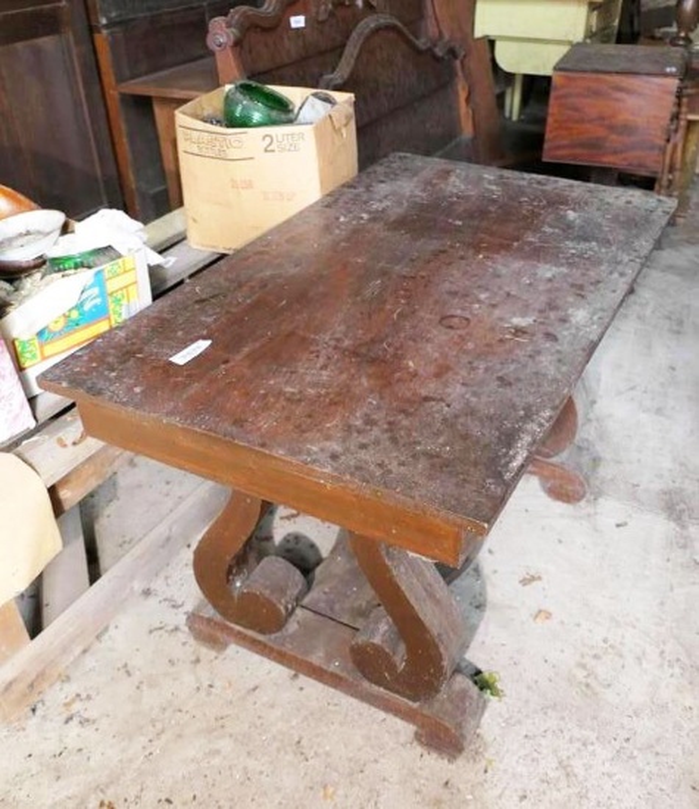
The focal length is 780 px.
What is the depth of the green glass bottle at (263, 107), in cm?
185.1
